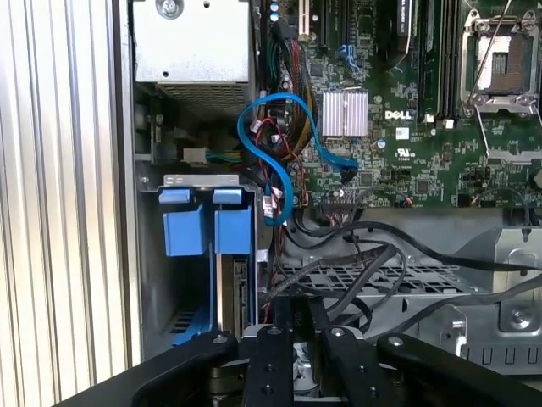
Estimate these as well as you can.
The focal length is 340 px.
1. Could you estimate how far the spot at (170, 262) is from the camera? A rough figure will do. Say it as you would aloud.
Ten inches.
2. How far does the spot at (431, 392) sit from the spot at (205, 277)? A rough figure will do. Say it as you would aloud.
Eleven inches.
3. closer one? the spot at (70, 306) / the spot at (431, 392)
The spot at (431, 392).
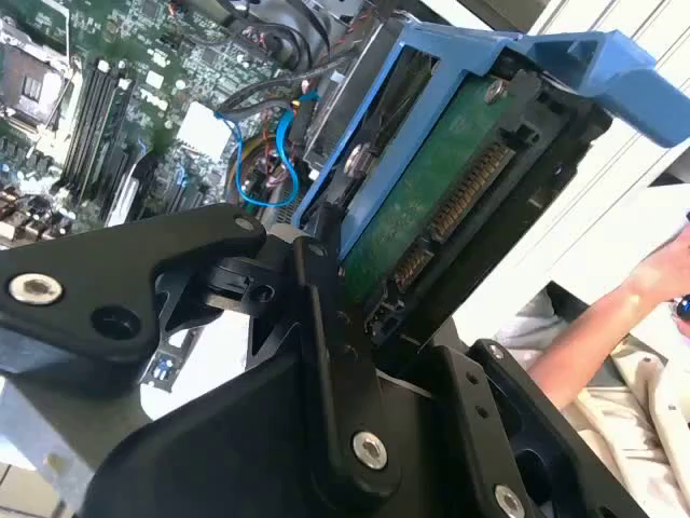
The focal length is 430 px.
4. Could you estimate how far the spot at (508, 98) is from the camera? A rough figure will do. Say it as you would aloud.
Four inches.
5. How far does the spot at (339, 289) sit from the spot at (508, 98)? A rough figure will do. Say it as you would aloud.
Two inches.
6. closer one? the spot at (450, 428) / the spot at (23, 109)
The spot at (450, 428).
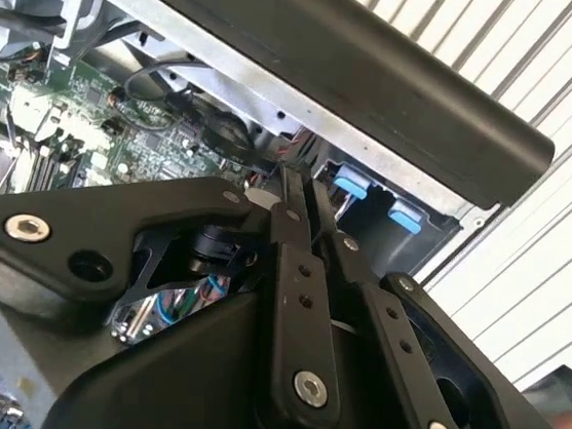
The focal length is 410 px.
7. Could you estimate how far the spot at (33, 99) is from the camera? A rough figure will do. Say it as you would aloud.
Fourteen inches.
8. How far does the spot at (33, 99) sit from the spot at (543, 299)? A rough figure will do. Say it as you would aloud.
Twenty inches.
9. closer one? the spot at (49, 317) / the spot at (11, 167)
The spot at (49, 317).
